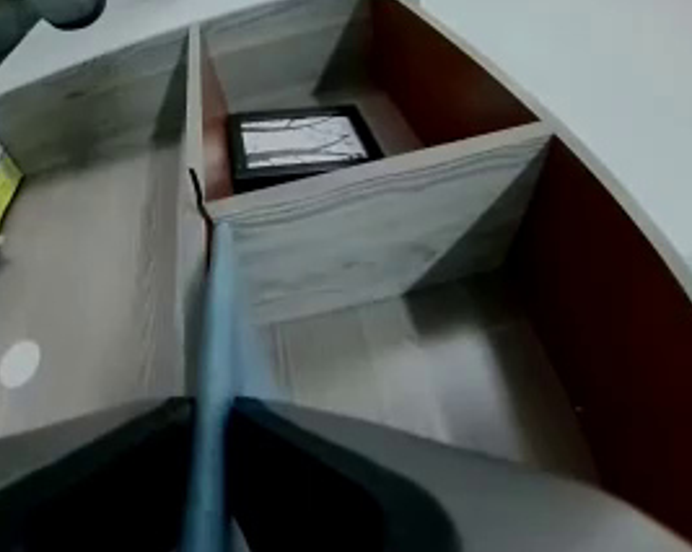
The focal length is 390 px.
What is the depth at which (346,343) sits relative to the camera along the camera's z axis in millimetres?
298

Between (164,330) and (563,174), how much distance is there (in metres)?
0.303

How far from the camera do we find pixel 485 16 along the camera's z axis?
1.924 ft

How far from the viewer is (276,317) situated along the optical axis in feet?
0.981

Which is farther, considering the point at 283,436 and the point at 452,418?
the point at 452,418

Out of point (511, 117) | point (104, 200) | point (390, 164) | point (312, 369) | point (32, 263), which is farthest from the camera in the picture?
point (104, 200)

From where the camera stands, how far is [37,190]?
1.339 ft

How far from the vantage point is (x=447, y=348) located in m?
0.295

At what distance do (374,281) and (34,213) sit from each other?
424 mm

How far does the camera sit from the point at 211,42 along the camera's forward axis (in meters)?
0.379

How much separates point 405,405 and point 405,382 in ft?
0.054

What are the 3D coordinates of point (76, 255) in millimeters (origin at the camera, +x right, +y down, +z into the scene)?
(-280, -15, 346)

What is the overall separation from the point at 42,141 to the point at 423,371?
52.2cm

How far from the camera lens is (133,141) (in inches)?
17.33

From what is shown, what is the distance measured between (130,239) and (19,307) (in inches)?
5.58

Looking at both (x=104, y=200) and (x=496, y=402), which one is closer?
(x=496, y=402)

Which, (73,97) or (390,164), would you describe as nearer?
(390,164)

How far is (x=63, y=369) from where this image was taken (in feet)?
0.913

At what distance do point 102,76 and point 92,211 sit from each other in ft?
0.553

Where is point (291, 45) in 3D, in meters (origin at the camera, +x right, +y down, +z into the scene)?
(-0.052, -0.273, 0.416)

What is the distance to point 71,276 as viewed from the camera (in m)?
0.332

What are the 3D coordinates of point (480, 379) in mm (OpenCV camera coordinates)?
(94, 72, 282)

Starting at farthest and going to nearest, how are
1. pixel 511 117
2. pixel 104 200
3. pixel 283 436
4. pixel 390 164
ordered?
1. pixel 104 200
2. pixel 511 117
3. pixel 390 164
4. pixel 283 436
